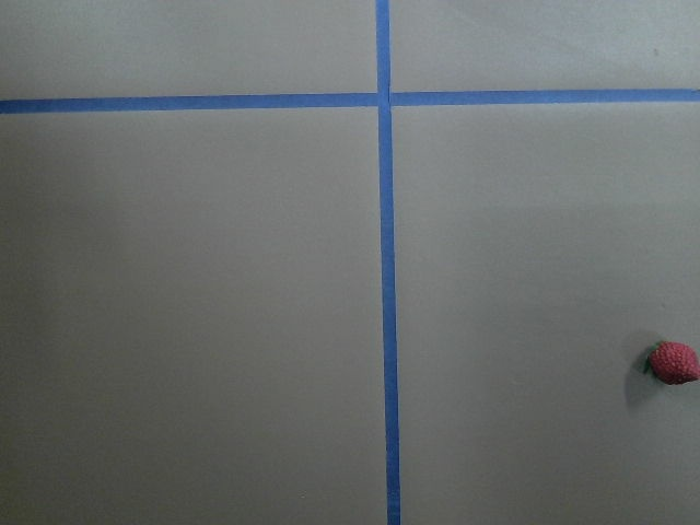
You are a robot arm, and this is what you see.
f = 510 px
[request] What's the length of the vector from point (683, 23) to point (222, 387), in metres?
[reply] 0.43
[request] How far away from the viewer does point (527, 133) sit, in metres?
[reply] 0.37
[request] depth of point (51, 259)
Give it in metres.
[reply] 0.37
[request] What is the distance between the camera and point (222, 387), in metres?
[reply] 0.37
[request] depth from camera for point (59, 286)
Give it in metres.
[reply] 0.37
[request] I'm checking: point (508, 464) further than 0.3m from the camera?
[reply] Yes
